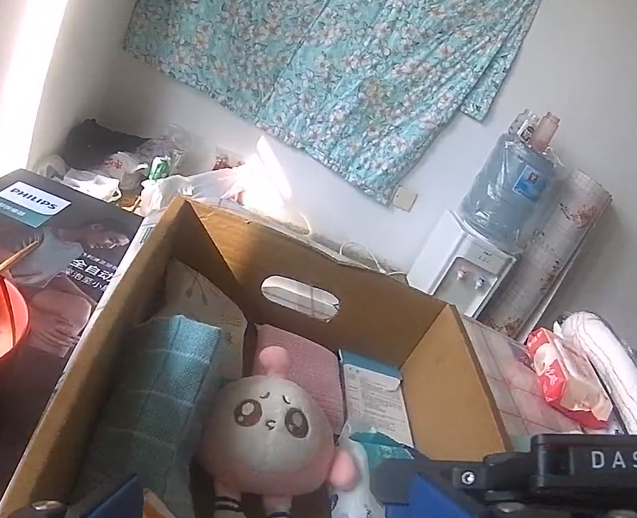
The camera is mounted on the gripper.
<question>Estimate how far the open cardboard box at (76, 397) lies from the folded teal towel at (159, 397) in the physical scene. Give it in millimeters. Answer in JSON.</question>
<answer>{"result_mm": 75}</answer>
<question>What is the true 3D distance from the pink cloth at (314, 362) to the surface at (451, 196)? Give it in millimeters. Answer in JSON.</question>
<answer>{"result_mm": 1754}</answer>
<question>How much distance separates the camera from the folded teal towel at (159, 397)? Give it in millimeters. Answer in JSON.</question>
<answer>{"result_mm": 291}</answer>
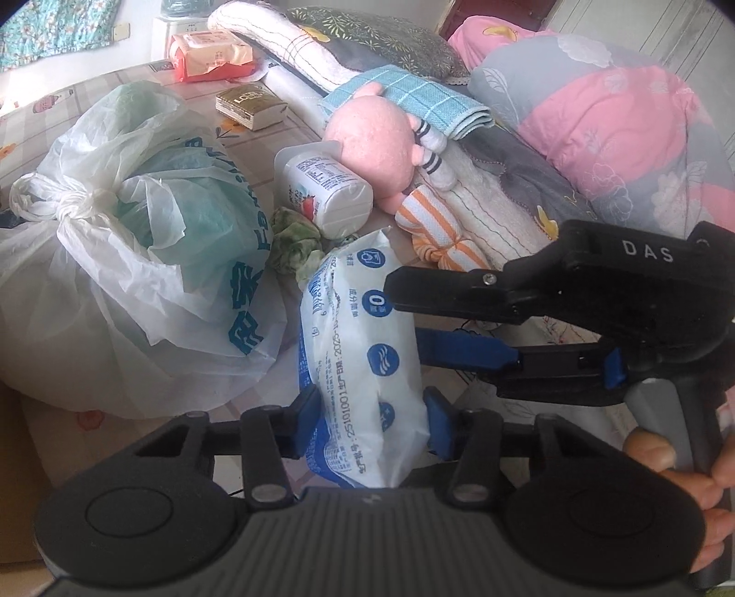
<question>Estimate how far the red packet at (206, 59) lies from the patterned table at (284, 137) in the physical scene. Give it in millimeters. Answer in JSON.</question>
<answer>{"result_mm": 211}</answer>
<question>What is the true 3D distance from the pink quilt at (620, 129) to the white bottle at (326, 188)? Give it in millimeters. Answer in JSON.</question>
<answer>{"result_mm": 472}</answer>
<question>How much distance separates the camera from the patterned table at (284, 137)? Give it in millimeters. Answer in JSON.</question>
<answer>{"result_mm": 342}</answer>
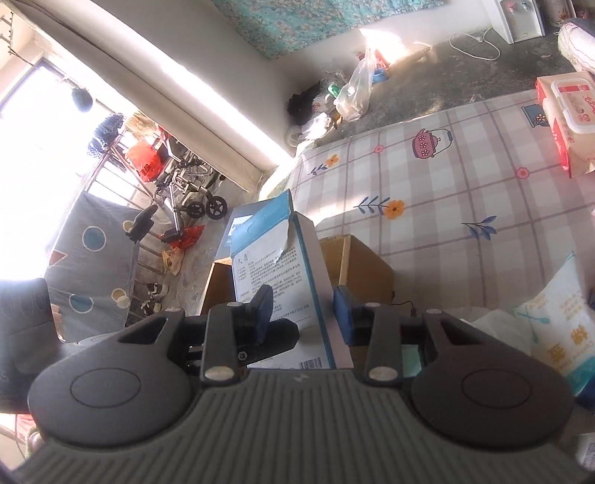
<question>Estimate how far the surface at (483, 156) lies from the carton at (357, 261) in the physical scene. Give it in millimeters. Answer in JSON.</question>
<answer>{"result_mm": 276}</answer>
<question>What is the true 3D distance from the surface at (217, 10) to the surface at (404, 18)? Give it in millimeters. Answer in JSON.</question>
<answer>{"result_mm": 1172}</answer>
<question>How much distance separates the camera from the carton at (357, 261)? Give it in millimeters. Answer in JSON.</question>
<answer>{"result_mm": 314}</answer>
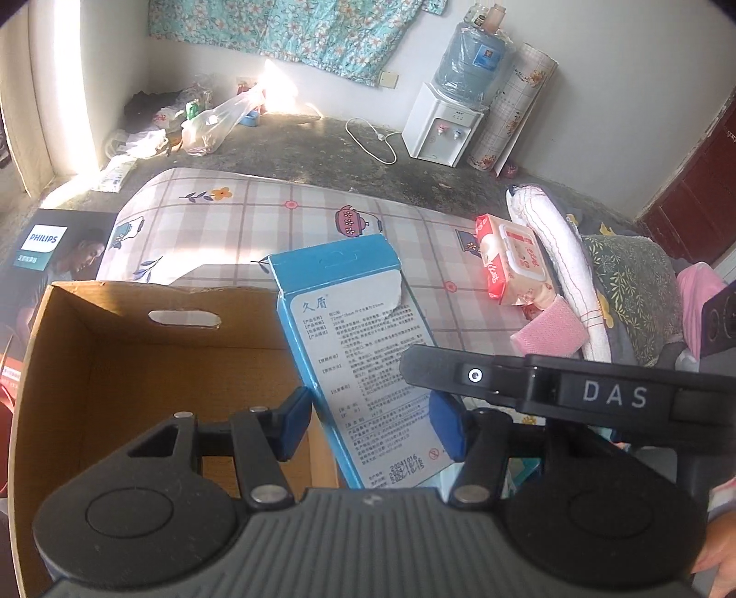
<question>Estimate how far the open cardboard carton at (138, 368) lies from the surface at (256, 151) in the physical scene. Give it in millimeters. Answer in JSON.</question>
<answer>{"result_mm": 1287}</answer>
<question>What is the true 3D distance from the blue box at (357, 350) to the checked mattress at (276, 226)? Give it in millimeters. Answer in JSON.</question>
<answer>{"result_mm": 390}</answer>
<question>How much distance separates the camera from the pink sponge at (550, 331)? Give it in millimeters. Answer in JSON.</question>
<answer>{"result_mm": 471}</answer>
